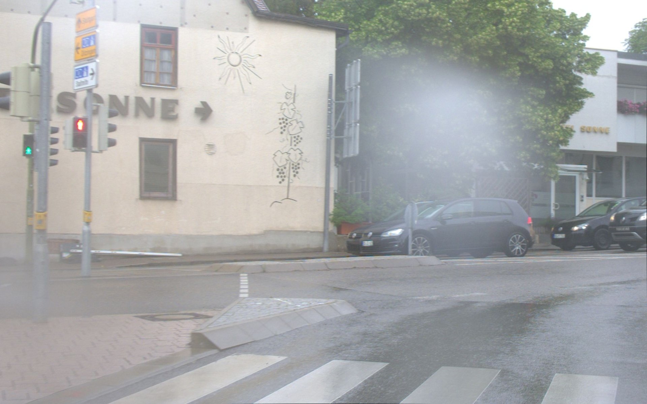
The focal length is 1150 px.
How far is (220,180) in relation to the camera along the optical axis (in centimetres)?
3180

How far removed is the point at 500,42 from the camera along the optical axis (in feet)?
114

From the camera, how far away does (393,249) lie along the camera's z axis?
1012 inches

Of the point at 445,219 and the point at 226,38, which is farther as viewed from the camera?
the point at 226,38

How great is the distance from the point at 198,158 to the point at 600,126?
1926cm

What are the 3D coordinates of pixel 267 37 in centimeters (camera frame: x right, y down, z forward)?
(-152, -449, 3247)

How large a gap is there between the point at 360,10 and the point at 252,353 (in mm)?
26589

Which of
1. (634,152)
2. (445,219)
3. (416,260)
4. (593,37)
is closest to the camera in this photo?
(416,260)

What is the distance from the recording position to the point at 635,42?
49.0 m

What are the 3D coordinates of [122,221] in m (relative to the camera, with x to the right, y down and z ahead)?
(-5.26, 0.61, 30.55)

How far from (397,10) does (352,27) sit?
2.47 metres

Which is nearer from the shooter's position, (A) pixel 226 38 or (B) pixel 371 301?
(B) pixel 371 301

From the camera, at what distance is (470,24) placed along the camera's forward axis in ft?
117

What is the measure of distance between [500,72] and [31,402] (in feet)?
96.0

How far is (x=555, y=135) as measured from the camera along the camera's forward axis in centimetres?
3498

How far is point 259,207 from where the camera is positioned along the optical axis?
32.2 metres

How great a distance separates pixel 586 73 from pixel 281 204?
1715cm

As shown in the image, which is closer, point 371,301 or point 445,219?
point 371,301

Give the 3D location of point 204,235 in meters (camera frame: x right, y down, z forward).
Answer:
(-3.19, 1.01, 31.49)

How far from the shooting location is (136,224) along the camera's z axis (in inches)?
1210

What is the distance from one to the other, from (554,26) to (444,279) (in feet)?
63.0

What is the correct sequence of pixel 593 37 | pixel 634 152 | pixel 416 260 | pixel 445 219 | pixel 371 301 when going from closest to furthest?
pixel 371 301 < pixel 416 260 < pixel 445 219 < pixel 593 37 < pixel 634 152

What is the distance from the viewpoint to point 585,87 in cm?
3783
